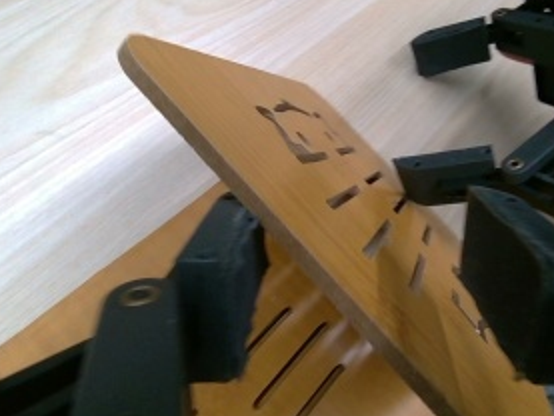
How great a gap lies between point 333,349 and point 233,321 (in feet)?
0.356

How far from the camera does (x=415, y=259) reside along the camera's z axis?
0.429ft

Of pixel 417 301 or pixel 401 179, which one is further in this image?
pixel 401 179

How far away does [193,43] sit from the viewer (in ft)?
0.730

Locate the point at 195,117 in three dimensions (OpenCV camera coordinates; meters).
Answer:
(-0.016, -0.018, 0.086)

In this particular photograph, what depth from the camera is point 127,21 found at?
21.9cm

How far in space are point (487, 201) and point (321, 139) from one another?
0.266 ft

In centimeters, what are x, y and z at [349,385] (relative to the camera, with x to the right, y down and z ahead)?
(2.8, 6.9, 16.9)

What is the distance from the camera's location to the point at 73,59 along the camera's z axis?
0.206 metres

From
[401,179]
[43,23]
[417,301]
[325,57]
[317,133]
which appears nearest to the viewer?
[417,301]

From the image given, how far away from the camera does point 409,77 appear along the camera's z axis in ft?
0.804

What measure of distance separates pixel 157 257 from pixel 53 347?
4.4cm

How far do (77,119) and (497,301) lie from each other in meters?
0.181

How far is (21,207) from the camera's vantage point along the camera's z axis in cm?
17.9

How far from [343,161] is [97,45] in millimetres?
134

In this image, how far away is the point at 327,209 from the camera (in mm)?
101

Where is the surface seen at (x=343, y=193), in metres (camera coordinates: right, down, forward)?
(0.019, -0.004, 0.124)

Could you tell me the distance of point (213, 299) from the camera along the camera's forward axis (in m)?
0.073

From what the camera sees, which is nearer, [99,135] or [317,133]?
[317,133]

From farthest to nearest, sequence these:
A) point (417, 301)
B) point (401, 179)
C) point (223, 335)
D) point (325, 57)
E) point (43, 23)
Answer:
point (325, 57), point (43, 23), point (401, 179), point (417, 301), point (223, 335)

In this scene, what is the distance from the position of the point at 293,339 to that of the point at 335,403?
0.094ft

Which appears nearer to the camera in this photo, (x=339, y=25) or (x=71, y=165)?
(x=71, y=165)

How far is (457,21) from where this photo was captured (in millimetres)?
272
